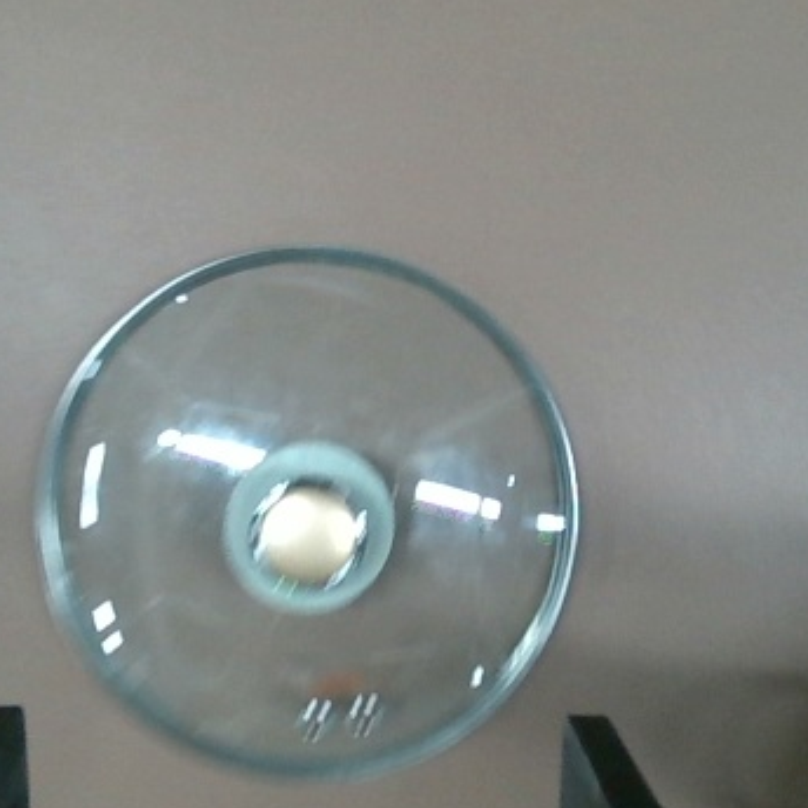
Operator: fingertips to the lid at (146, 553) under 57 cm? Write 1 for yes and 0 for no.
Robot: 1
